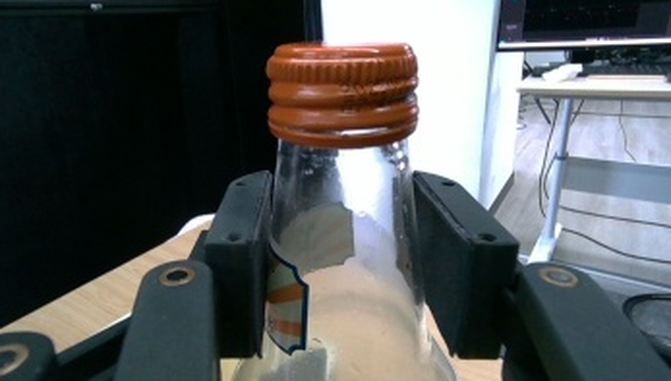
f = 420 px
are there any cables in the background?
yes, on the right side

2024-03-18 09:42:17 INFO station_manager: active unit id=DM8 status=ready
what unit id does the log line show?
the log line shows unit id DM8.

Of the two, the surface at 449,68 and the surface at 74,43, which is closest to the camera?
Checking the surface at 449,68 against the surface at 74,43, the one with less depth is the surface at 74,43.

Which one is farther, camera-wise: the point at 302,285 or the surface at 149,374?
As for the point at 302,285 and the surface at 149,374, the farther away is the point at 302,285.

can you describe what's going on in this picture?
a black two-fingered gripper is closed around the neck of a clear glass bottle with an orange cap and something pale inside. there's a light wood surface below it. behind it you can see a dark area on the left, a bright white panel, and a desk with a screen and cables on the right.

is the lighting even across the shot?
no, the middle of the background is very bright while the left side is almost black.

